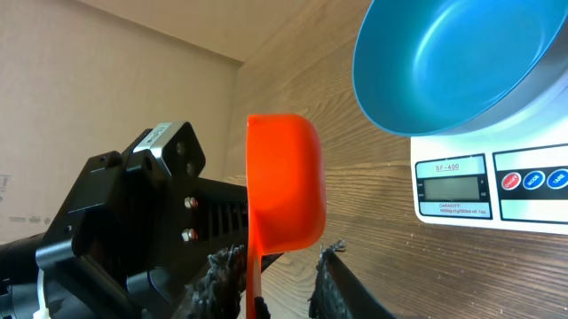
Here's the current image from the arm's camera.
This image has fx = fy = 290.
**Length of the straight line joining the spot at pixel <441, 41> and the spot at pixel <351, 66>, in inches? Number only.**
7.3

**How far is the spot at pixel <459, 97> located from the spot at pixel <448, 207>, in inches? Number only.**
4.0

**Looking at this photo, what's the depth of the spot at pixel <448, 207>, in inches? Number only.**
10.5

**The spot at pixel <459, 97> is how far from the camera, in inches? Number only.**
10.1

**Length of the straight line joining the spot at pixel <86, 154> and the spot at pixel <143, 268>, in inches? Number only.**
30.3

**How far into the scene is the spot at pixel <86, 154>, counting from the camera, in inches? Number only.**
28.9

